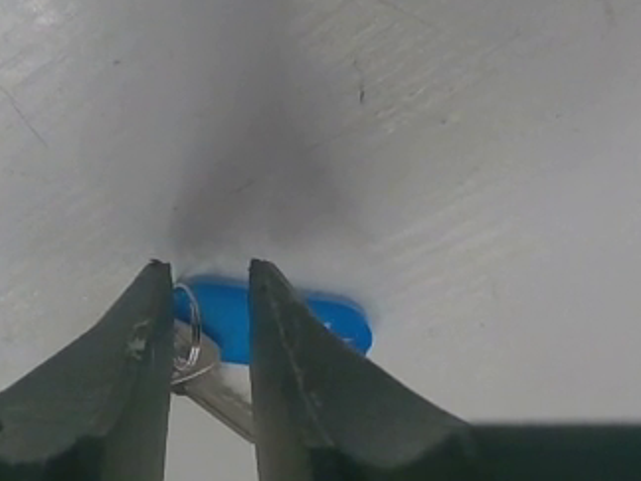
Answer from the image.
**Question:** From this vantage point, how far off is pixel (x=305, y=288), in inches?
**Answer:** approximately 6.6 in

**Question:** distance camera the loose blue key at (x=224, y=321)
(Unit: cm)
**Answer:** approximately 16.4 cm

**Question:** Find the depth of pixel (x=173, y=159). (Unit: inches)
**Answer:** approximately 5.5 in

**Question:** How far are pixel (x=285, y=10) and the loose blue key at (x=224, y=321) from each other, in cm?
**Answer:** approximately 6.9 cm

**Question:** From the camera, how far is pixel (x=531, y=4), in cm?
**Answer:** approximately 13.4 cm

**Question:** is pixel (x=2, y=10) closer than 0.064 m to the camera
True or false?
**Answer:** false

